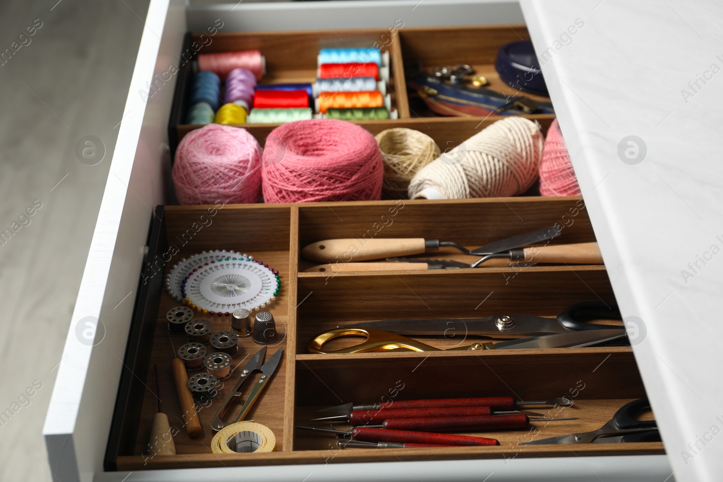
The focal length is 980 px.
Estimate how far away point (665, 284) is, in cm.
52.8
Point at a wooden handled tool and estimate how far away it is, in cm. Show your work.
Location: (460, 423)
Opposite edges: (382, 425), (529, 420)
Span in pixels = √((529 - 382)² + (425 - 420)²) = 147 px
Physical span ≈ 9.8 cm
Distance = focal length · physical span / span in pixels = 980 · 9.8 / 147 = 65.3 cm
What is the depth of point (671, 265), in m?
0.54
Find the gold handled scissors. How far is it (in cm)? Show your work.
Location: (410, 344)
Opposite edges: (307, 346), (623, 335)
Span in pixels = √((623 - 307)² + (346 - 335)²) = 316 px
Physical span ≈ 22.4 cm
Distance = focal length · physical span / span in pixels = 980 · 22.4 / 316 = 69.5 cm
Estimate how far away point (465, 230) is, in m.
0.77
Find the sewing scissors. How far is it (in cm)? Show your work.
Location: (484, 327)
Opposite edges: (309, 343), (621, 327)
Span in pixels = √((621 - 309)² + (343 - 327)²) = 312 px
Physical span ≈ 22.6 cm
Distance = focal length · physical span / span in pixels = 980 · 22.6 / 312 = 71.0 cm
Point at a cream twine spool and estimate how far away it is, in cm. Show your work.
Location: (485, 163)
Opposite edges: (408, 194), (543, 140)
Span in pixels = √((543 - 408)² + (194 - 140)²) = 145 px
Physical span ≈ 12.0 cm
Distance = focal length · physical span / span in pixels = 980 · 12.0 / 145 = 81.1 cm
